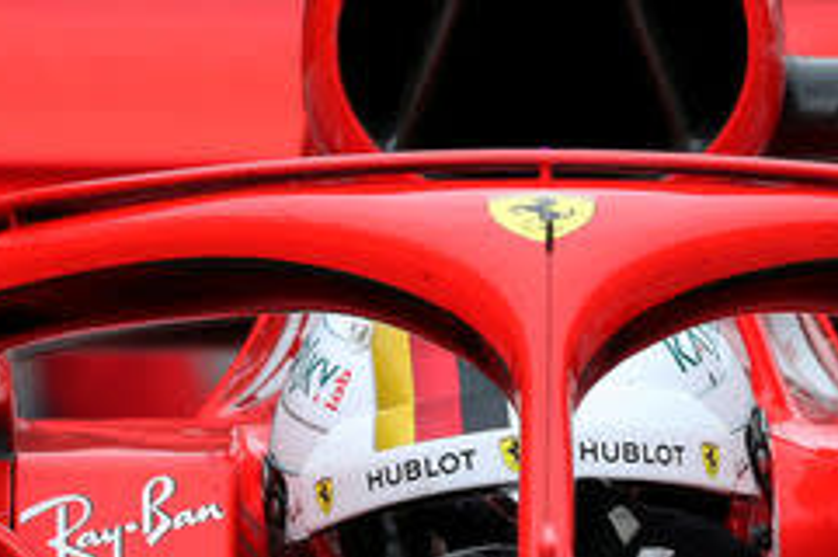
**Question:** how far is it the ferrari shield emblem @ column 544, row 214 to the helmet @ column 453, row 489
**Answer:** 0.25 meters

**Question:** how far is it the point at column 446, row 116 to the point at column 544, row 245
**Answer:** 0.47 meters

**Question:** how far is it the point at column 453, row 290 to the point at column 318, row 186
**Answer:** 0.10 meters

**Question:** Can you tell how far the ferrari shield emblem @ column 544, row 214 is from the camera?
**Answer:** 1.62 meters

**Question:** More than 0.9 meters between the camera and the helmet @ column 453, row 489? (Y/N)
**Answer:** Y

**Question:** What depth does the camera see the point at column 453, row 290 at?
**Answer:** 1.60 meters

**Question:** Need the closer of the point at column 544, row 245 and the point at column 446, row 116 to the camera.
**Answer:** the point at column 544, row 245

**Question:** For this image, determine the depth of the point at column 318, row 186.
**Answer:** 1.65 meters

